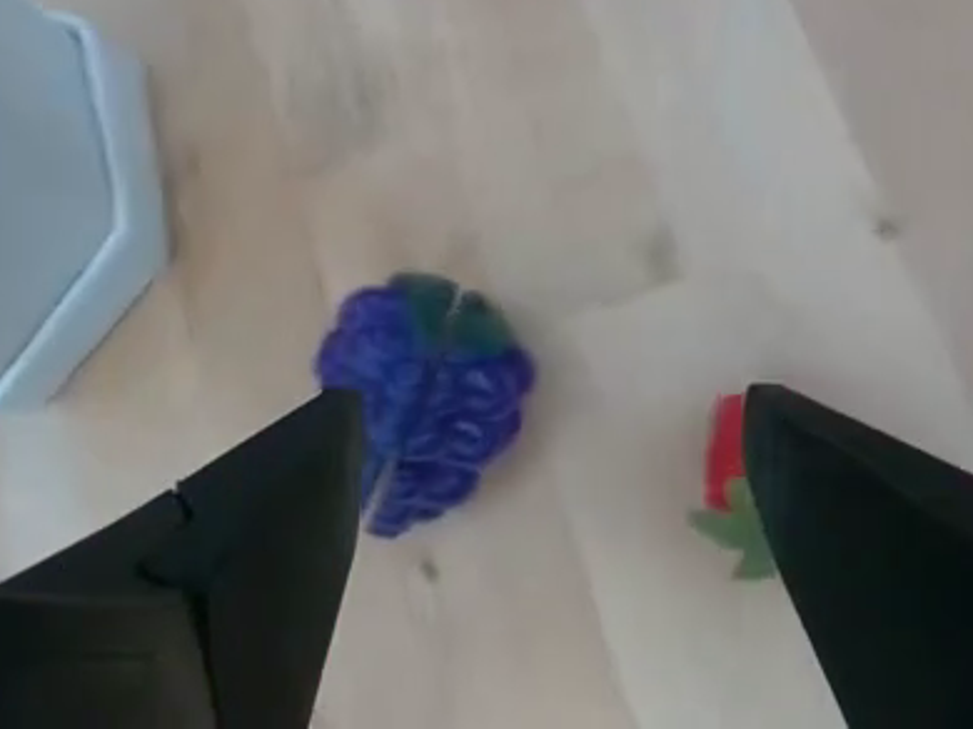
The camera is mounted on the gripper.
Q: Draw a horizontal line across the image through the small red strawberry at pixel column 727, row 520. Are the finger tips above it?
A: yes
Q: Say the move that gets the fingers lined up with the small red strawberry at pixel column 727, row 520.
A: right by 3.8 cm / down by 4.5 cm
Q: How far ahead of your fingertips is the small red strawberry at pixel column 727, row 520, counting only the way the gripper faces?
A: 4.1 cm
